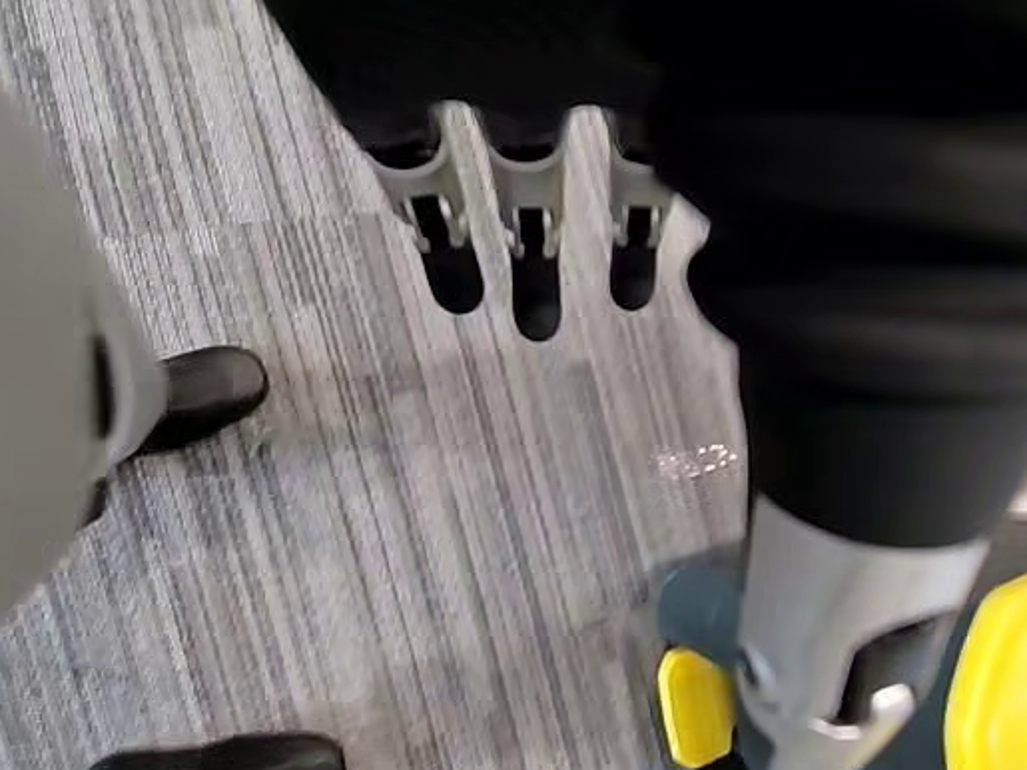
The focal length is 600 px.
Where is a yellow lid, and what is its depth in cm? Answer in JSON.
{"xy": [696, 703], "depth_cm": 63.2}
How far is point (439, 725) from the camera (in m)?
0.582
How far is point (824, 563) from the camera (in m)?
0.087
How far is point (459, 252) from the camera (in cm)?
16.0
